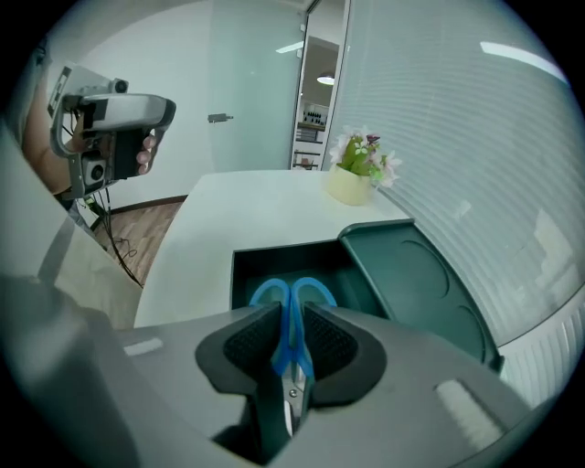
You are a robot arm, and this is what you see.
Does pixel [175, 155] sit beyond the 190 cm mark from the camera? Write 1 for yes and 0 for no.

0

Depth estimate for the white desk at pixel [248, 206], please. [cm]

29.8 cm

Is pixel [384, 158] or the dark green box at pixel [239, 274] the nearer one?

the dark green box at pixel [239, 274]

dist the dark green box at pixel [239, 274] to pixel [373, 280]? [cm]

13.7 cm

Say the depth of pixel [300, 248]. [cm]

15.2 cm

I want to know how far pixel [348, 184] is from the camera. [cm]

31.9 cm

